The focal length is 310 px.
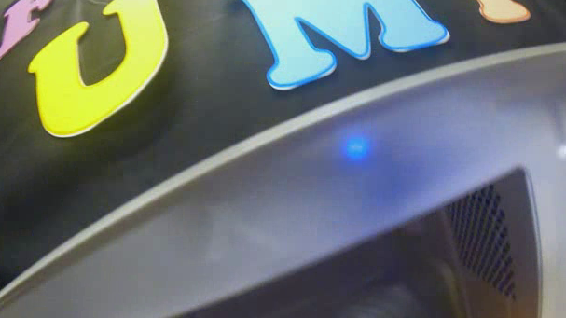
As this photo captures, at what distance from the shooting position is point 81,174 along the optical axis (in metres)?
0.435

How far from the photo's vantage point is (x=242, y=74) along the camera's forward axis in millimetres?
447

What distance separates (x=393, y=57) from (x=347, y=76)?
93 millimetres

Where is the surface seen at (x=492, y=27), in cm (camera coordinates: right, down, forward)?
(40.0, -34.0, 44.4)

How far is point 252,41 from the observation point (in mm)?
452

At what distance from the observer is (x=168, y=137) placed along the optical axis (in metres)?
0.440

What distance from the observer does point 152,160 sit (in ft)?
1.435

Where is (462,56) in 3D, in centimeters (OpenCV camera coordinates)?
(30.7, -23.1, 44.1)

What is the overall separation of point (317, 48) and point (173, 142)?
275 mm

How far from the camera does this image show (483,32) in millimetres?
443

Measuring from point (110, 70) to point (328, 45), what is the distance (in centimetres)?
36.6

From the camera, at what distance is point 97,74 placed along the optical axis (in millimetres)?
438

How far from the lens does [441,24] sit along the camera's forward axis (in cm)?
45.0

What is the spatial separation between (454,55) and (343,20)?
0.667 ft

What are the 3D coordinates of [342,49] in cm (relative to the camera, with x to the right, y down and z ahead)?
(8.9, -20.6, 45.2)

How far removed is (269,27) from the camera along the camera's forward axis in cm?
45.4

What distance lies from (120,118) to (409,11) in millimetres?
535

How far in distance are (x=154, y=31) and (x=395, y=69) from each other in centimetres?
40.8
